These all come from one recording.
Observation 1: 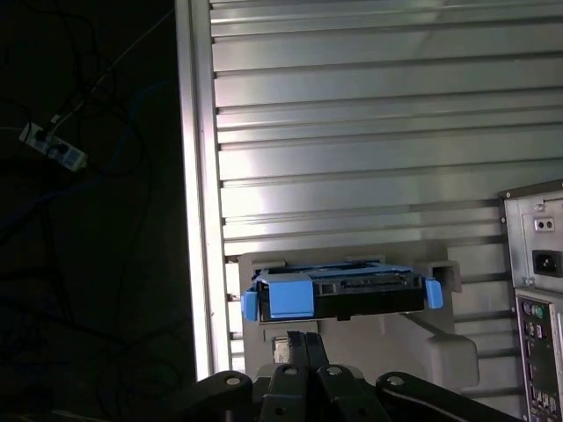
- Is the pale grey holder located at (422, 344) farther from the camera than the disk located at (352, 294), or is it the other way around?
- the pale grey holder
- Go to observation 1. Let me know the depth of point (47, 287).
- 115.7 centimeters or so.
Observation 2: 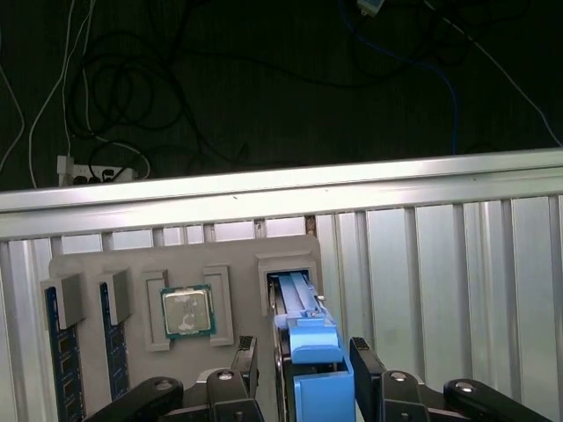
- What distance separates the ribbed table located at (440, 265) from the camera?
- It's about 27.9 centimeters away.
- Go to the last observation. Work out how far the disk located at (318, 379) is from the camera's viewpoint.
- It's about 11.4 centimeters away.
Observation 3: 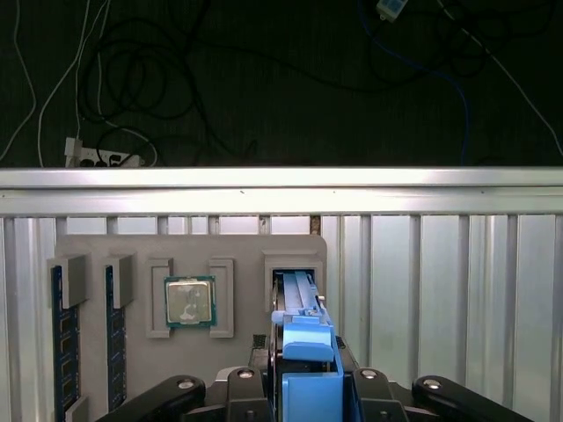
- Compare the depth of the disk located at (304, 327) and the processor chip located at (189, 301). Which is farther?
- The processor chip, by depth.
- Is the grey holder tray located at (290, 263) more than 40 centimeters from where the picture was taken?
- Nope.
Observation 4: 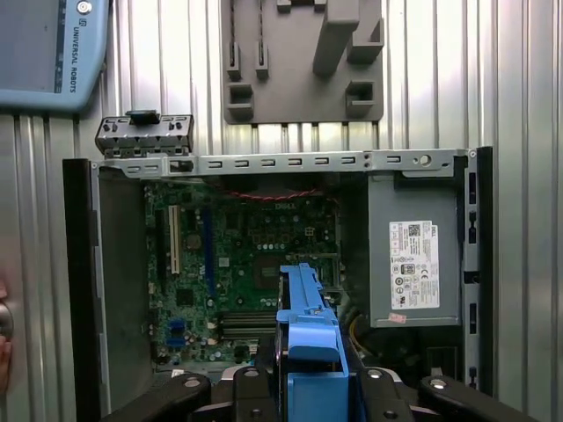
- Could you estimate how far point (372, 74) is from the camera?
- Maybe 45.1 centimeters.
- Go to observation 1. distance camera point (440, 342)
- Maybe 22.2 centimeters.
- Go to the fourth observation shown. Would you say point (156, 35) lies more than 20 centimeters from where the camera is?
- Yep.
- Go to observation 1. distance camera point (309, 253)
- About 36.2 centimeters from the camera.
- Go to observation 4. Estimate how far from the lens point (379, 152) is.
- Its depth is about 28.7 centimeters.
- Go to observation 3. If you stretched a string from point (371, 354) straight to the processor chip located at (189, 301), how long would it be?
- It's about 15.1 centimeters.
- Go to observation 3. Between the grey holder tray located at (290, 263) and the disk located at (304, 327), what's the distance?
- approx 11.2 centimeters
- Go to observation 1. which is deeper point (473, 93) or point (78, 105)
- That would be point (78, 105).
